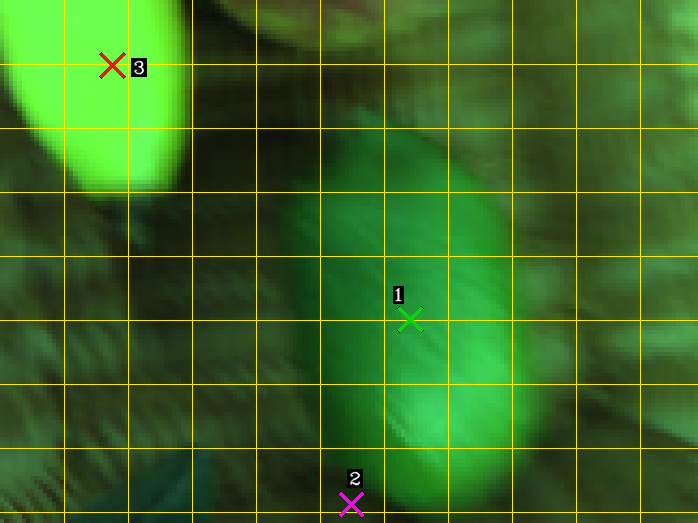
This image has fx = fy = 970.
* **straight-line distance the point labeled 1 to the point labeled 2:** 6 cm
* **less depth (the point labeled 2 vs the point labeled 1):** The point labeled 1
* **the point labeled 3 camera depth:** 21 cm
